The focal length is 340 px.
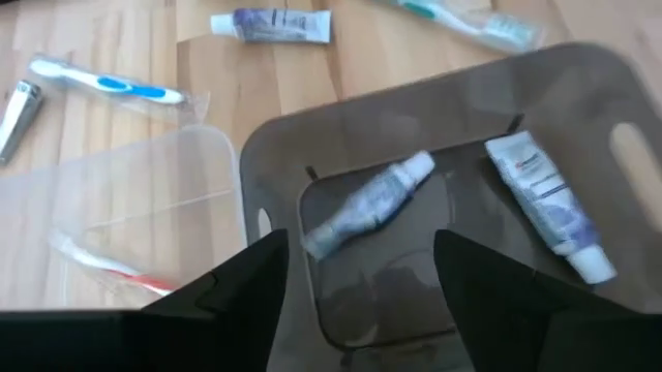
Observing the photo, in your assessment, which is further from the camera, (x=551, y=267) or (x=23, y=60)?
(x=23, y=60)

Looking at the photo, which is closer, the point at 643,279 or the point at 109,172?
the point at 643,279

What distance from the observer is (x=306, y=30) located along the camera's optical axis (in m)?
0.281

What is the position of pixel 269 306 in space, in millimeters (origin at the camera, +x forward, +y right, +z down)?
(85, -17, 30)

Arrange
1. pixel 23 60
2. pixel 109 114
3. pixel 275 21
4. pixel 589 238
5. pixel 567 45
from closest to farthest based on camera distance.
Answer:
pixel 567 45 → pixel 589 238 → pixel 275 21 → pixel 109 114 → pixel 23 60

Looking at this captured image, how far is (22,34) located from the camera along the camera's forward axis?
352 millimetres

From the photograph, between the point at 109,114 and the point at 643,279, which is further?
the point at 109,114

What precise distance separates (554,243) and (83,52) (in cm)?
43.5

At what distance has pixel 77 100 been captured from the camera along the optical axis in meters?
0.314

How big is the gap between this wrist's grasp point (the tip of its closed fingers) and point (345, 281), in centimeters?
11.6

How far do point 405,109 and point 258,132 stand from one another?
0.079 metres

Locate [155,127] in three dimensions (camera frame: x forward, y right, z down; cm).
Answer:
(28.9, -15.5, -5.4)

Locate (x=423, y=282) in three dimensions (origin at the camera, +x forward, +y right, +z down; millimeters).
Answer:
(210, 56, 58)

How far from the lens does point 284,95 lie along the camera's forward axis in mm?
275

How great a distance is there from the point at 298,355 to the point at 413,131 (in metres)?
0.158

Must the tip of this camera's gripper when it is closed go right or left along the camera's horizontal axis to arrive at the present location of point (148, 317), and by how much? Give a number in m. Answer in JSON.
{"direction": "left", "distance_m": 0.033}

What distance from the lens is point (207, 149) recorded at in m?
0.273

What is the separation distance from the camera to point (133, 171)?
28.0 cm

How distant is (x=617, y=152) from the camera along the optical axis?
17.0cm

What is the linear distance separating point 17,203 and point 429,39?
38.1 centimetres

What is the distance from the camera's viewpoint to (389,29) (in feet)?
0.906

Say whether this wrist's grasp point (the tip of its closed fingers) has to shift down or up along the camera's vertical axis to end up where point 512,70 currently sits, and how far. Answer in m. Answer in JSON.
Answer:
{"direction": "up", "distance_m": 0.079}

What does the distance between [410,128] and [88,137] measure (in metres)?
0.284

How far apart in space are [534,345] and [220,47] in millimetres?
319

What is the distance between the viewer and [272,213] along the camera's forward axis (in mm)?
197

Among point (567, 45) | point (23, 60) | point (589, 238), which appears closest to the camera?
point (567, 45)

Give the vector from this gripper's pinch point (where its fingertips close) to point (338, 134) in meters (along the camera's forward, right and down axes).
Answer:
(0.079, -0.008, -0.050)
